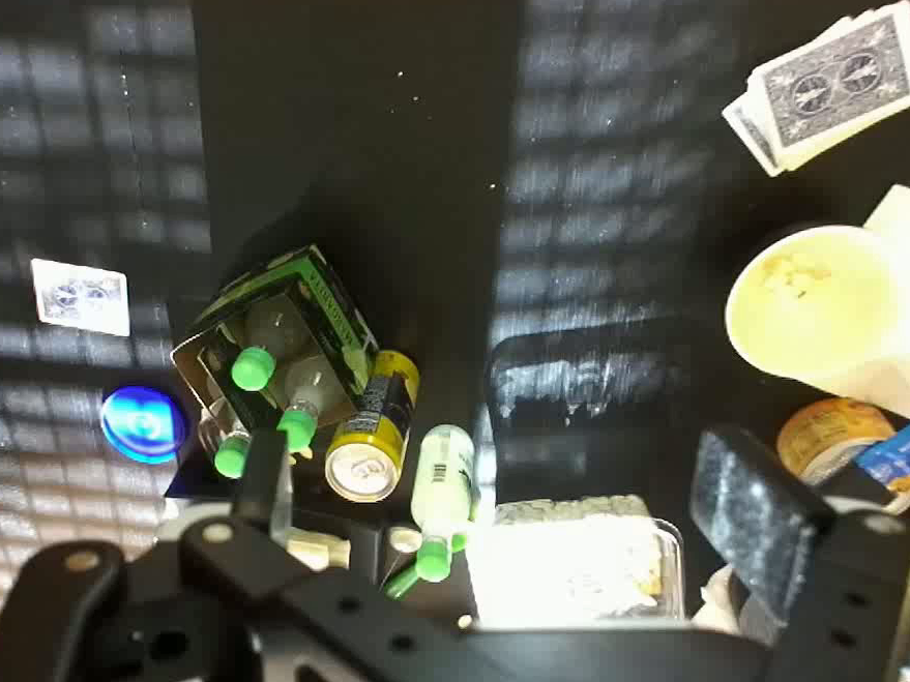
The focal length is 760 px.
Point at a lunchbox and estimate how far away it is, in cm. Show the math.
Location: (567, 562)
Opposite edges: (469, 566), (681, 556)
Size in pixels = sqrt((681 - 469)^2 + (566 - 556)^2) = 212 px
Actual size ≈ 19.3 cm
Distance from the camera = focal length * actual size / size in pixels = 760 * 19.3 / 212 = 69.2 cm
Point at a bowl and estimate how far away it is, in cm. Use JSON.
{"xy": [817, 308], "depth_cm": 56.9}
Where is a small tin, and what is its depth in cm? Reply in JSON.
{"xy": [827, 434], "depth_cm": 59.1}
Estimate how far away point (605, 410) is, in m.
0.67
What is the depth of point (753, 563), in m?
0.14
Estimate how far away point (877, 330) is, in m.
0.55
